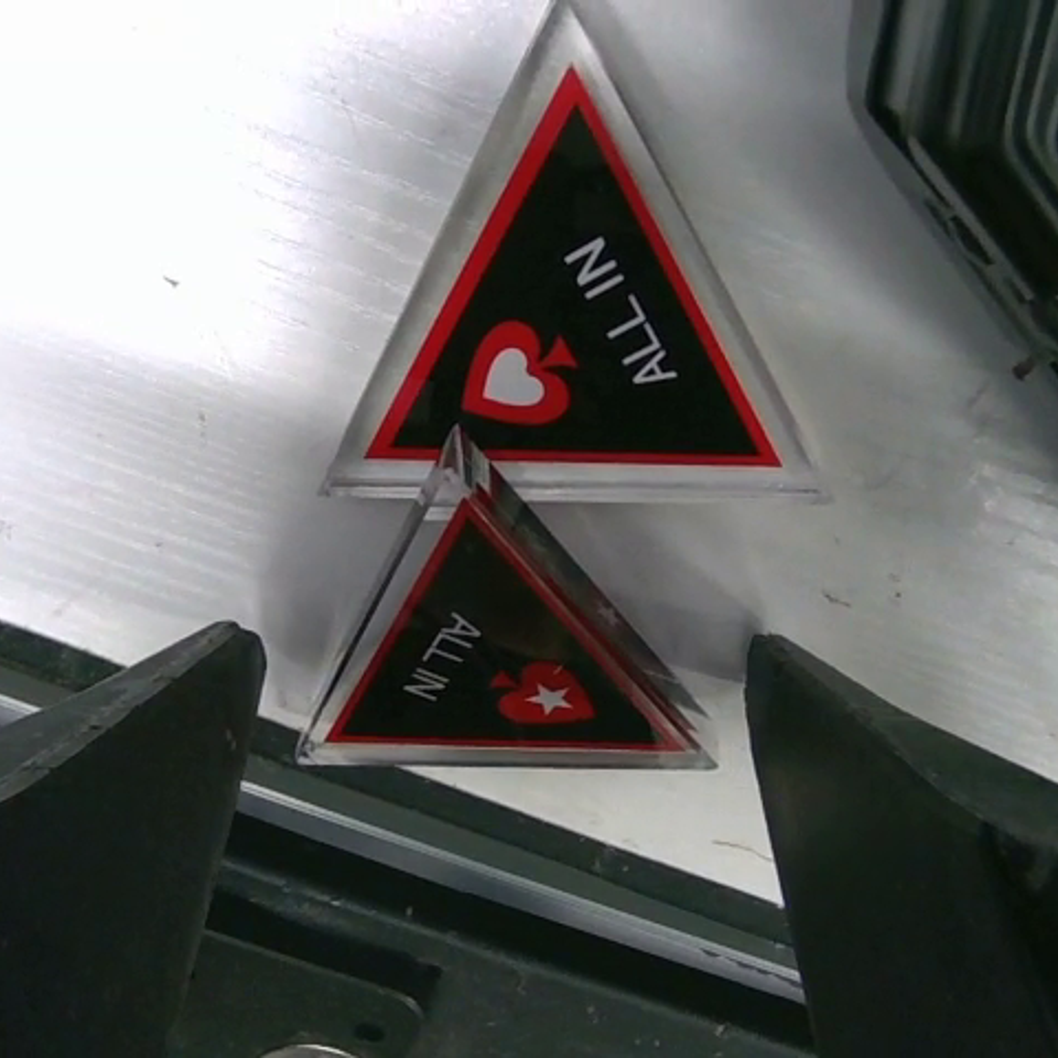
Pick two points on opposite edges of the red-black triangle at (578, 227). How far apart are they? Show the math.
True size: about 4.8 cm
Edges: (574, 460), (582, 79)
Apparent size = sqrt((582 - 574)^2 + (460 - 79)^2) = 381 px
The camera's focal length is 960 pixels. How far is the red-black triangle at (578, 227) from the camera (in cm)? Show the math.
Distance from the camera = focal length * true size / apparent size = 960 * 4.8 / 381 = 12.1 cm
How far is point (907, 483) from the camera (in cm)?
13.5
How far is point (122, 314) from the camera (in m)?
0.13
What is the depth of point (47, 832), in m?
0.09
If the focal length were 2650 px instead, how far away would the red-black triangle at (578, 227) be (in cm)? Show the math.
Distance from the camera = focal length * true size / apparent size = 2650 * 4.8 / 381 = 33.4 cm
